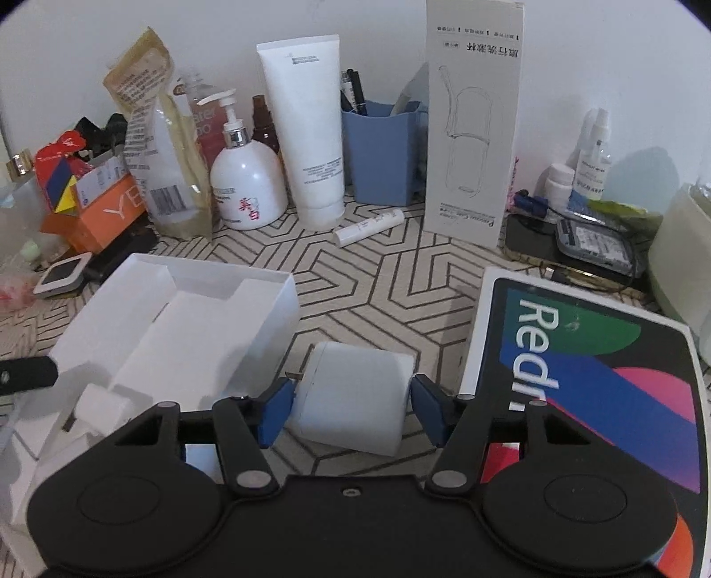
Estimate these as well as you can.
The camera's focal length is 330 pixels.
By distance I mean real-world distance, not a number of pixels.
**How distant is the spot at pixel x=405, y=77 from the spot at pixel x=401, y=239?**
18.5 centimetres

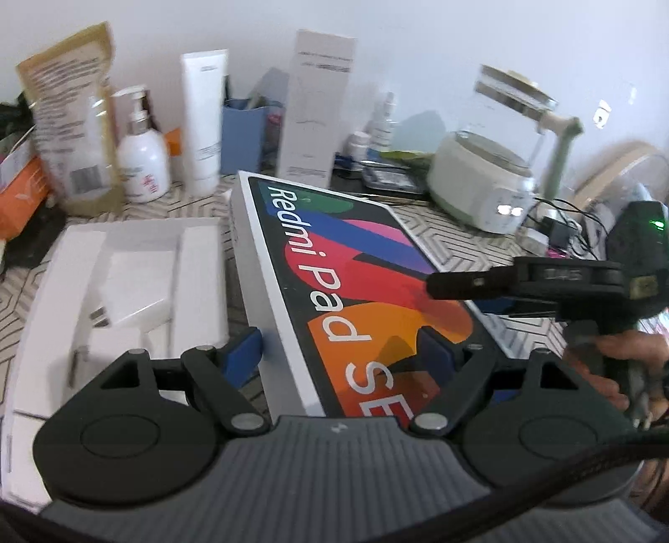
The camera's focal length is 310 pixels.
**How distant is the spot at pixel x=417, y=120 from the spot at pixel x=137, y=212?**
47.7 centimetres

